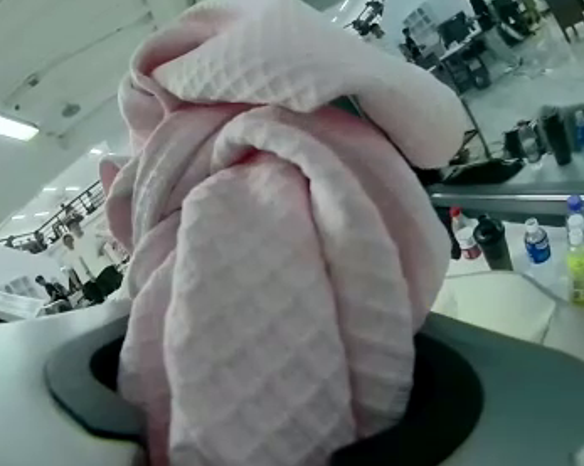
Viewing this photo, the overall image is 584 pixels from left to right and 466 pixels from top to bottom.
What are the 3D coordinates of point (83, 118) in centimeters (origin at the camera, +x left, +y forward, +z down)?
(264.4, 237.6, -134.2)

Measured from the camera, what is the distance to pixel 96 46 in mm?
1495

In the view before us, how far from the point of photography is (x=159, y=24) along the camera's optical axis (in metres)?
1.708

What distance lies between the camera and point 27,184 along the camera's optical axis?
8.404ft

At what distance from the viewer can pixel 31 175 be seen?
2.460 metres

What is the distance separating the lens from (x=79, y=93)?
6.213 feet

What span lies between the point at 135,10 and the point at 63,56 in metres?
0.766

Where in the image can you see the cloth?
[265,291]

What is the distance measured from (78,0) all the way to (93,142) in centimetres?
197.0

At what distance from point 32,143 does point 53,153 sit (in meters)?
0.496

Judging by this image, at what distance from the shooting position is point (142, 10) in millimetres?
1470

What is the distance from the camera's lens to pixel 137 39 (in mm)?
1777

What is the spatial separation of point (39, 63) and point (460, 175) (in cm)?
310.9

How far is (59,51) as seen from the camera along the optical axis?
124.1 cm

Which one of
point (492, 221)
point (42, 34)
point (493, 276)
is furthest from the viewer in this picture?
point (42, 34)

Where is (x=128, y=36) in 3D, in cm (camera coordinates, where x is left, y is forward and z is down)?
(154.8, 165.6, -181.7)

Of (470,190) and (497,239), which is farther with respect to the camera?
(470,190)

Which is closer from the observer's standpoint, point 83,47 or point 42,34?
point 42,34
